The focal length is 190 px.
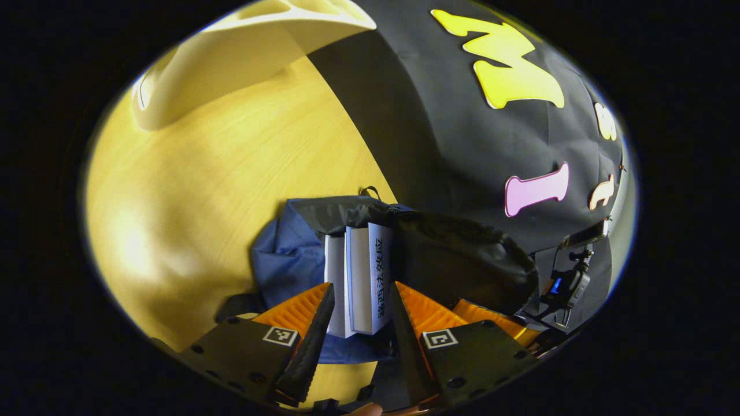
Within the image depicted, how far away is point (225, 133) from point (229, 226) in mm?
119

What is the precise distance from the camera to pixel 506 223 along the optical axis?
0.559 metres

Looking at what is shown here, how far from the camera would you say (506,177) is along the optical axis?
0.411 m

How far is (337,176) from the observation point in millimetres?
333

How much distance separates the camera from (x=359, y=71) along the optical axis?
26.9 cm

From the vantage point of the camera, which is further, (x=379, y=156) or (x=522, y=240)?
(x=522, y=240)

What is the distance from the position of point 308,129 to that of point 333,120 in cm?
8.4

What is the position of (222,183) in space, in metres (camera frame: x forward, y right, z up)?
(0.146, -0.154, 0.032)

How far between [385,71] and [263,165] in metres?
0.303

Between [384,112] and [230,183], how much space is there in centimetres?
33.4

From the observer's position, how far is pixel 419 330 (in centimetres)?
7.2

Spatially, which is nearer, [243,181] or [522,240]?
[243,181]

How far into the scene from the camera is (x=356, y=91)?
313 mm

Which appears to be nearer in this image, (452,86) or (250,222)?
(250,222)

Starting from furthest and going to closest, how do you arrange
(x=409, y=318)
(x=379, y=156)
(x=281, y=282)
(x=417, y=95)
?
(x=379, y=156)
(x=417, y=95)
(x=281, y=282)
(x=409, y=318)

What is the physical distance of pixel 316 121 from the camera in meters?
0.283

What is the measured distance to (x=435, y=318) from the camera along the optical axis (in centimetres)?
8.3

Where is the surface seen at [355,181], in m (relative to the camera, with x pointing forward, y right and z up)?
(0.384, -0.029, 0.070)

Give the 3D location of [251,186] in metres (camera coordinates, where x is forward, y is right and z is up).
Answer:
(0.182, -0.137, 0.032)

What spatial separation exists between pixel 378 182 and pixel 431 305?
16.11 inches

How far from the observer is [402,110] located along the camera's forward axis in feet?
1.078

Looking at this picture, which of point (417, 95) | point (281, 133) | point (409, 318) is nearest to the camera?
point (409, 318)

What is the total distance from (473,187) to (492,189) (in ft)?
0.230
